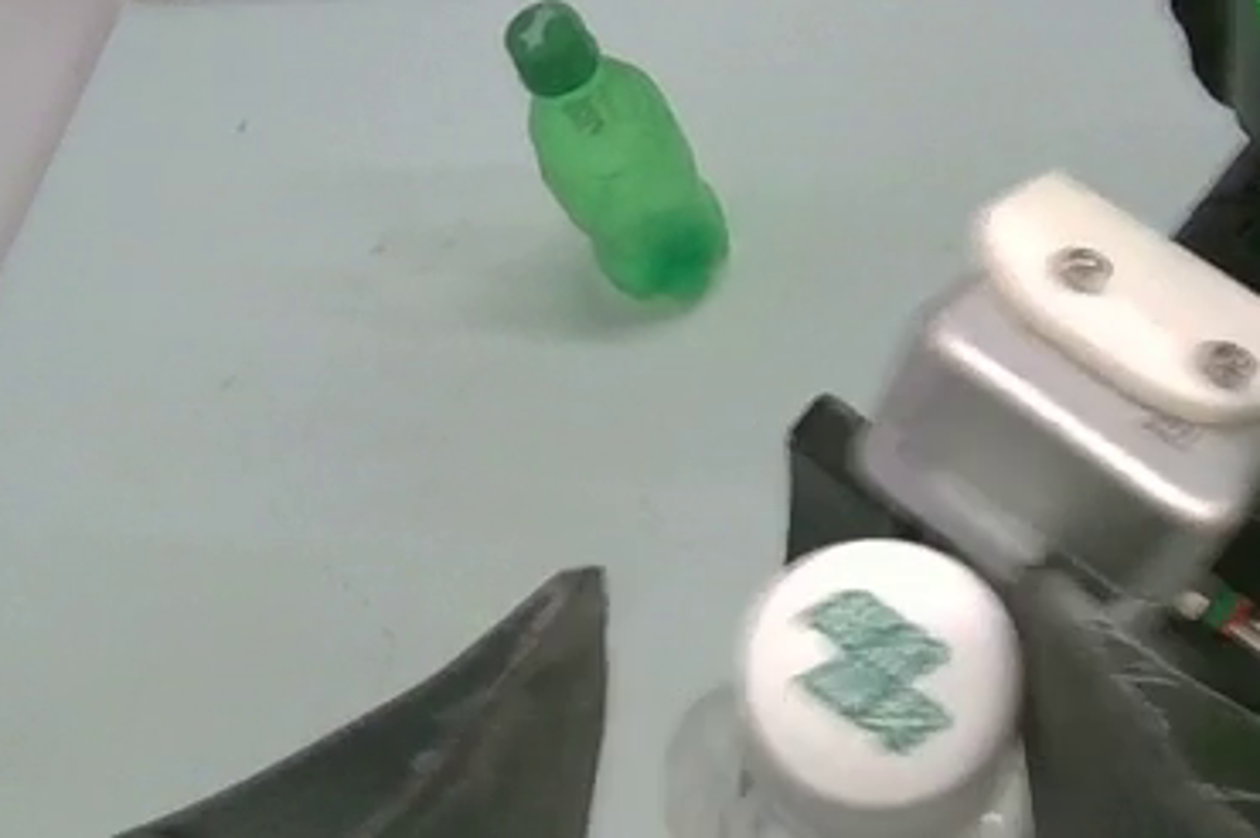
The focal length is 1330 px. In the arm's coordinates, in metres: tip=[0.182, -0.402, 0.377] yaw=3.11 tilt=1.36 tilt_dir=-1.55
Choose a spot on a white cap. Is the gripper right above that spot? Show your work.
White cap: pixel (876, 659)
Spot straight below the gripper: (808, 597)
Offset right in the picture ~ 0.009 m
Offset up in the picture ~ -0.012 m
Picture right, in the arm's axes = (cos(yaw), sin(yaw)) = (cos(3.11), sin(3.11)) = (-1.000, 0.032)
Picture up, in the arm's axes = (-sin(yaw), cos(yaw)) = (-0.032, -1.000)
Move = offset right * picture right + offset up * picture up = 0.009 * (-1.000, 0.032) + (-0.012) * (-0.032, -1.000) = (-0.009, 0.012) m
New position = tip + move = (0.182, -0.402) + (-0.009, 0.012) = (0.173, -0.390) m
Length of the move = sqrt((-0.009)**2 + 0.012**2) = 0.015 m
Lined up (within 0.02 m)? 0.015 < 0.02, so yes
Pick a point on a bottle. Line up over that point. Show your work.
Bottle: pixel (614, 154)
Spot straight below the gripper: (808, 597)
Offset right in the picture ~ -0.143 m
Offset up in the picture ~ 0.293 m
Picture right, in the arm's axes = (cos(yaw), sin(yaw)) = (cos(3.11), sin(3.11)) = (-1.000, 0.032)
Picture up, in the arm's axes = (-sin(yaw), cos(yaw)) = (-0.032, -1.000)
Move = offset right * picture right + offset up * picture up = -0.143 * (-1.000, 0.032) + 0.293 * (-0.032, -1.000) = (0.134, -0.298) m
New position = tip + move = (0.182, -0.402) + (0.134, -0.298) = (0.316, -0.700) m
Length of the move = sqrt(0.134**2 + (-0.298)**2) = 0.327 m
Lined up already (within 0.02 m)? 0.327 >= 0.02, so no
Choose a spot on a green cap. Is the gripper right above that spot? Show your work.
Green cap: pixel (553, 45)
Spot straight below the gripper: (808, 597)
Offset right in the picture ~ -0.144 m
Offset up in the picture ~ 0.297 m
Picture right, in the arm's axes = (cos(yaw), sin(yaw)) = (cos(3.11), sin(3.11)) = (-1.000, 0.032)
Picture up, in the arm's axes = (-sin(yaw), cos(yaw)) = (-0.032, -1.000)
Move = offset right * picture right + offset up * picture up = -0.144 * (-1.000, 0.032) + 0.297 * (-0.032, -1.000) = (0.134, -0.302) m
New position = tip + move = (0.182, -0.402) + (0.134, -0.302) = (0.316, -0.704) m
Length of the move = sqrt(0.134**2 + (-0.302)**2) = 0.330 m
Lined up (within 0.02 m)? 0.330 >= 0.02, so no
